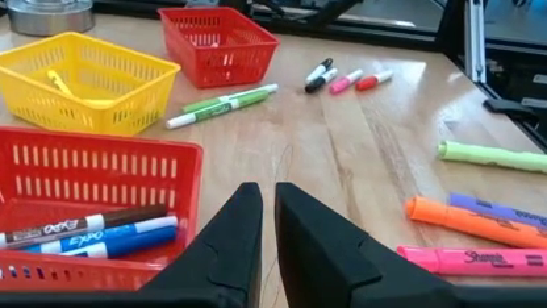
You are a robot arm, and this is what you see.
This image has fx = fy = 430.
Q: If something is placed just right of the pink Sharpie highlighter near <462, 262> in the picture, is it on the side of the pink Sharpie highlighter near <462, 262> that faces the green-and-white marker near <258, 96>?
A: no
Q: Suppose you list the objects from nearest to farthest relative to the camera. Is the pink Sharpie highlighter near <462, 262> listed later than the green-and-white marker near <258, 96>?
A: no
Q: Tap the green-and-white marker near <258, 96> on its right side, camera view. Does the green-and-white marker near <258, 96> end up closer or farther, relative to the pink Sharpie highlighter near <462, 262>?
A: farther
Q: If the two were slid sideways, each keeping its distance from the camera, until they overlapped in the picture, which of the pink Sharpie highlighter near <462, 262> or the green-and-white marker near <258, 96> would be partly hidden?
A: the green-and-white marker
